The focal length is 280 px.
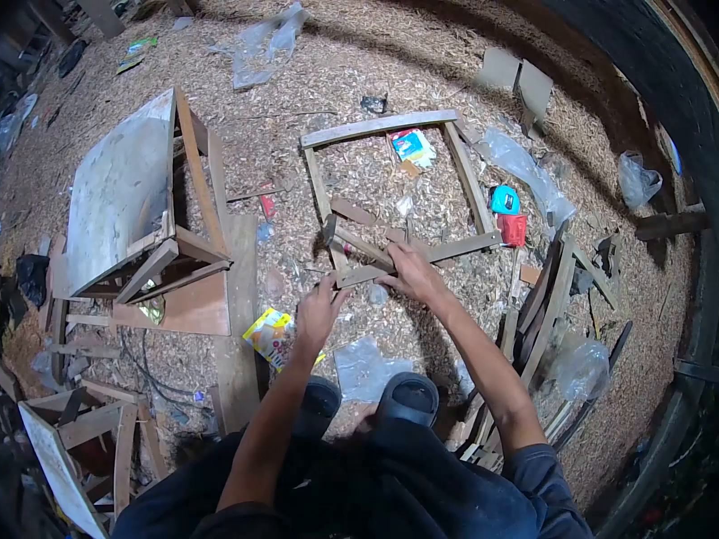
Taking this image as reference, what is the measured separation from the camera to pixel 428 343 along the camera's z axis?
567 millimetres

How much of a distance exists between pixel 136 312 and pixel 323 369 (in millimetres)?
457

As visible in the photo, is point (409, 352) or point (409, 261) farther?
point (409, 352)

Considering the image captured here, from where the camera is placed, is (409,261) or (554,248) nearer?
(409,261)

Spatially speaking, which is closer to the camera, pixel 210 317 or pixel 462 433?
pixel 210 317

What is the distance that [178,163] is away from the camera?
550mm

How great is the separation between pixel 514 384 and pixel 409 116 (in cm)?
54.9

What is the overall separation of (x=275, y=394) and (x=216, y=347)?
0.24m

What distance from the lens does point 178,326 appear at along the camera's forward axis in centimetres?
48.9

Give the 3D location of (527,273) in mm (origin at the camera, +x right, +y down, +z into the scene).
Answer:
(402, 9, 576)

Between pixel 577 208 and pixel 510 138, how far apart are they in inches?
11.45

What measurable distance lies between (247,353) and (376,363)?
0.26m

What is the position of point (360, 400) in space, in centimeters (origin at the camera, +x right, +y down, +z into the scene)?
(0.4, 27.7, 54.2)

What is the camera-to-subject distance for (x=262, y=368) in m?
0.54

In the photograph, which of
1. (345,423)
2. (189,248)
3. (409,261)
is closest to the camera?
(189,248)

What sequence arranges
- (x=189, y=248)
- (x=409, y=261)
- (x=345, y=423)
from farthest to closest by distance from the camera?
(x=345, y=423) > (x=409, y=261) > (x=189, y=248)

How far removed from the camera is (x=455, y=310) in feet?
1.40

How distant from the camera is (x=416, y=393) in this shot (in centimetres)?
48.6

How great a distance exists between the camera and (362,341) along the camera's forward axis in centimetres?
54.3

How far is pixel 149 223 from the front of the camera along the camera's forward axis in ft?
0.97

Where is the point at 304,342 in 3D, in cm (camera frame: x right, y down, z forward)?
(-9.4, 12.4, 45.5)

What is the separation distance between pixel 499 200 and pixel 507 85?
1.157 ft

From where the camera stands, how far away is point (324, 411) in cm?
47.9
